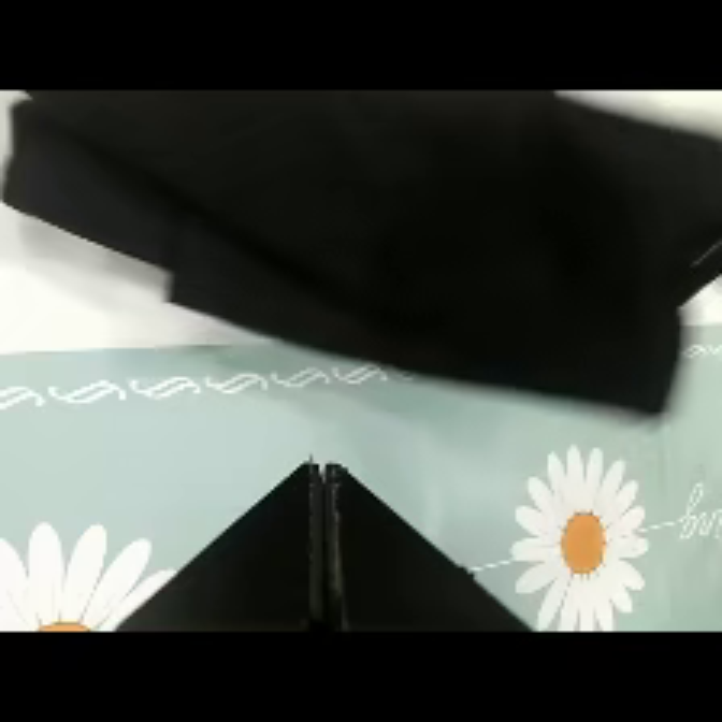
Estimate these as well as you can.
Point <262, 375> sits 37 centimetres from the camera.
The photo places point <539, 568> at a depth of 45 centimetres.
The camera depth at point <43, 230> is 33 centimetres.
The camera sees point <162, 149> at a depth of 35 centimetres.
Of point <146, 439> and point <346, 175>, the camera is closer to point <146, 439>.
